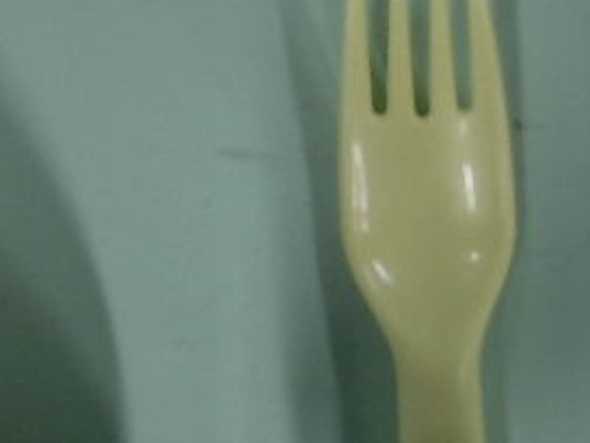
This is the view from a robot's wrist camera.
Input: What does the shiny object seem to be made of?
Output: Plastic
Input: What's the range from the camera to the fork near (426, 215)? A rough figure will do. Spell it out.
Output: Fifteen centimetres
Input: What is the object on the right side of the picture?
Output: It is a pale yellow fork with its tines pointing toward the top.
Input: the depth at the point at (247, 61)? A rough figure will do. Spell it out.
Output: Fifteen centimetres
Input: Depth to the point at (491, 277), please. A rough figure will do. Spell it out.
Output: Fifteen centimetres
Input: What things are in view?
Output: A fork on a plain surface, with shadows
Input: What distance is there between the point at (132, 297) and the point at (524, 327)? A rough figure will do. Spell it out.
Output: Six centimetres
